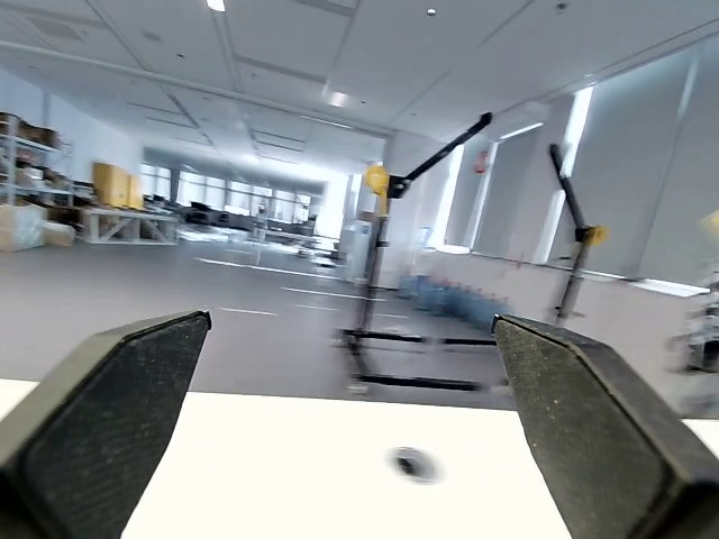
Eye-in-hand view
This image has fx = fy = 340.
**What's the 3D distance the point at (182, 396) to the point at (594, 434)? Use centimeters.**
9.2

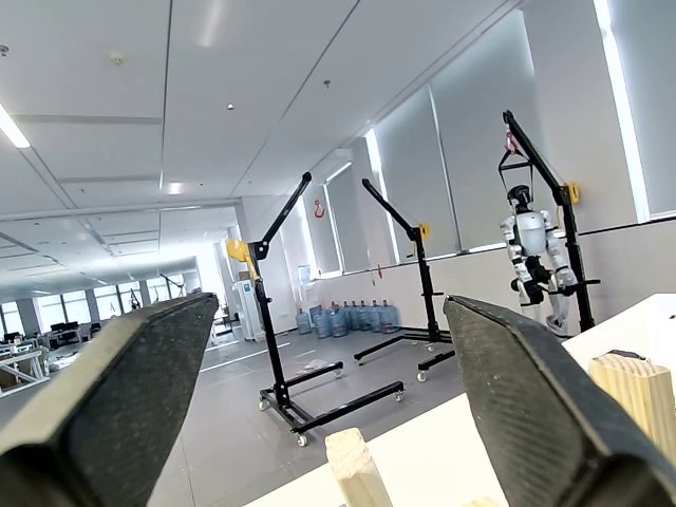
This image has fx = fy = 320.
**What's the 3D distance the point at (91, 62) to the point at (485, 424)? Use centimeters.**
289.1

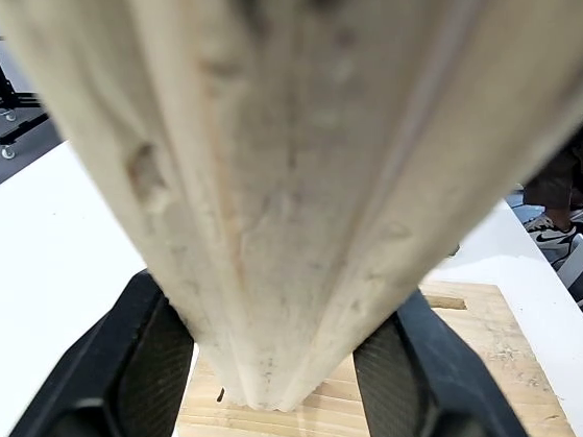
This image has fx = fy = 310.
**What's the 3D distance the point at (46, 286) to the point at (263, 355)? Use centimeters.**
32.7

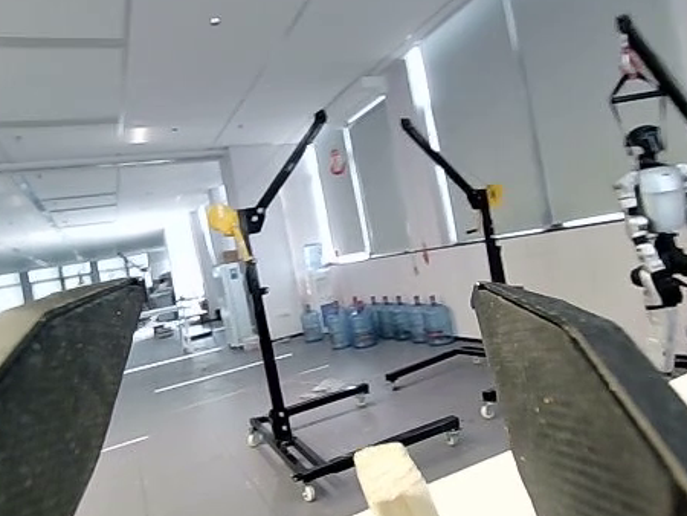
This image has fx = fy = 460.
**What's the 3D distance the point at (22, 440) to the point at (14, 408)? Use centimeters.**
0.5

